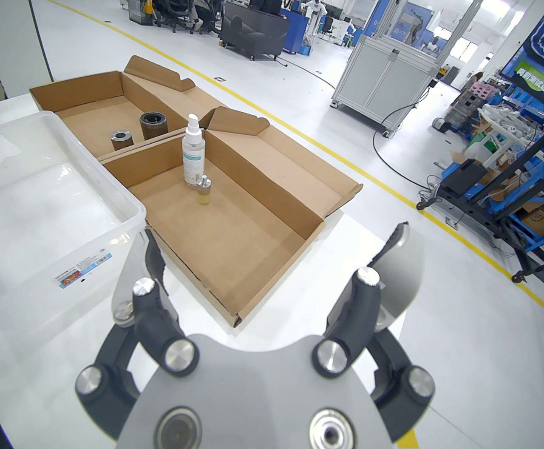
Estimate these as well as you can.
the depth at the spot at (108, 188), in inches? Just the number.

11.7

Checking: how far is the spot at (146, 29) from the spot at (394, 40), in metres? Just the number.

3.676

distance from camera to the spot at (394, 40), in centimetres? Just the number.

209.6

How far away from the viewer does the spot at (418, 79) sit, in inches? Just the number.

81.1

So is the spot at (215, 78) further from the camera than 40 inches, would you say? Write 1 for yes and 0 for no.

1

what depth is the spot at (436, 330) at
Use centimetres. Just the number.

102.8

